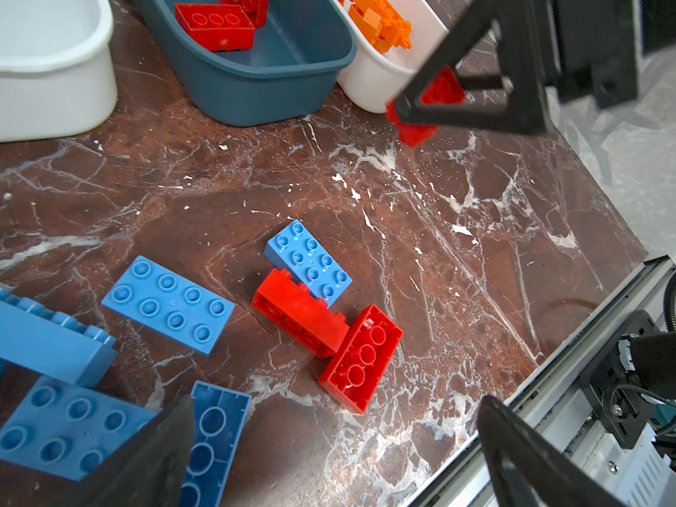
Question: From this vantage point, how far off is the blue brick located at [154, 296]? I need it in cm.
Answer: 16.8 cm

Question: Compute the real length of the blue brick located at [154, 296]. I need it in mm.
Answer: 64 mm

